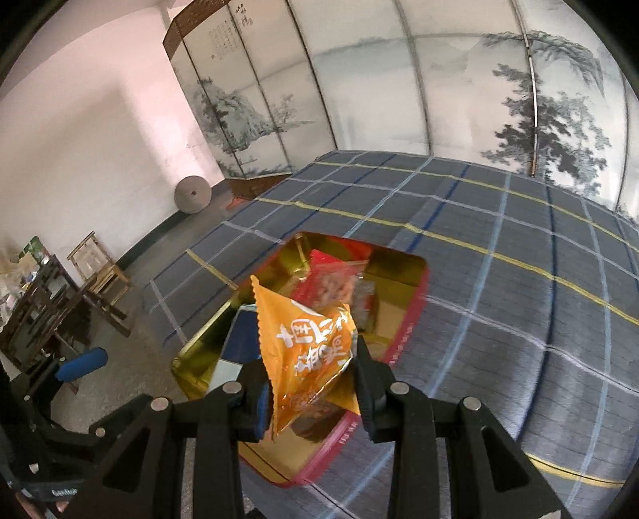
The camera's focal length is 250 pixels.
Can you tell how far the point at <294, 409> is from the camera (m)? 0.091 m
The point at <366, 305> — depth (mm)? 232 mm
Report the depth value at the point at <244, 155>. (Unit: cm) 172.3 cm
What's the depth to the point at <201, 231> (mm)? 2221 mm
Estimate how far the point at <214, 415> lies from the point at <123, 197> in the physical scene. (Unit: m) 3.086 m
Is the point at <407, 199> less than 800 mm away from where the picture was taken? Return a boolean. True
